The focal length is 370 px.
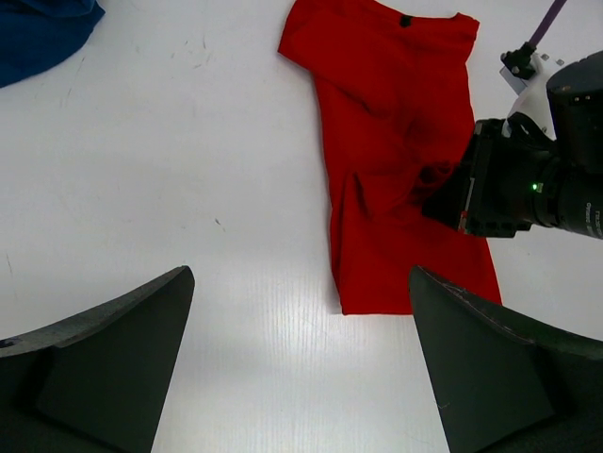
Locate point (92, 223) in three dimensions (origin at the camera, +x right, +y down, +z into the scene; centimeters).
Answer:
(-19.9, -0.9, 34.5)

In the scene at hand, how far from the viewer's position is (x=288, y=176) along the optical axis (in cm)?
40.2

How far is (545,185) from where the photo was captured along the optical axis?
0.846ft

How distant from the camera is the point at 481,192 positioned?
0.299 metres

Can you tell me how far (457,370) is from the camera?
0.104 meters

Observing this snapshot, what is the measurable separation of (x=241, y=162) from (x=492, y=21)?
1.442 feet

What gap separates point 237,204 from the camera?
0.382 m

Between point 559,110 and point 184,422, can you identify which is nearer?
point 559,110

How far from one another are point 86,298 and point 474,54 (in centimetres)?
56.3

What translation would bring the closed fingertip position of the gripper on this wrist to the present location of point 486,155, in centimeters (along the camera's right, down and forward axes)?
(14.7, -7.9, 14.4)

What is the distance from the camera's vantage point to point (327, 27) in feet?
1.450

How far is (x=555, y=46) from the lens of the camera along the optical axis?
0.562m

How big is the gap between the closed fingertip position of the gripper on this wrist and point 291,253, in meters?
0.235

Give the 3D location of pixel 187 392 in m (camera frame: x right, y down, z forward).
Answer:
(-0.107, 0.145, 0.334)

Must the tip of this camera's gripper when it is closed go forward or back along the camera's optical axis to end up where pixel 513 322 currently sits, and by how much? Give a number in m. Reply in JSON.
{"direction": "back", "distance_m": 0.062}

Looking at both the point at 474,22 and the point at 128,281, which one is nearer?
the point at 128,281

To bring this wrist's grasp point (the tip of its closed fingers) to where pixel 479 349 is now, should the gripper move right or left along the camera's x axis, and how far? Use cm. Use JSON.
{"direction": "right", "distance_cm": 4.5}

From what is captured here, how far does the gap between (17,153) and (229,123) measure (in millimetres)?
201

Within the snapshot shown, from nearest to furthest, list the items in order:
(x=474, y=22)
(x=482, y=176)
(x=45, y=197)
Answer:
(x=482, y=176)
(x=45, y=197)
(x=474, y=22)

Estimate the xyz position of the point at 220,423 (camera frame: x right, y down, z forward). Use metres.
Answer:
(-0.076, 0.174, 0.335)

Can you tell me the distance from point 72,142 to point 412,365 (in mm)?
412

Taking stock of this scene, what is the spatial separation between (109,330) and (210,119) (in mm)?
345

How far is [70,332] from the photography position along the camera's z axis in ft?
0.265

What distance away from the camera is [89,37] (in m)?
0.384

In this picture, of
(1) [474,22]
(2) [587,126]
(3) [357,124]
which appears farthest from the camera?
(1) [474,22]

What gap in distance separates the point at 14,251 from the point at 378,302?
1.112ft
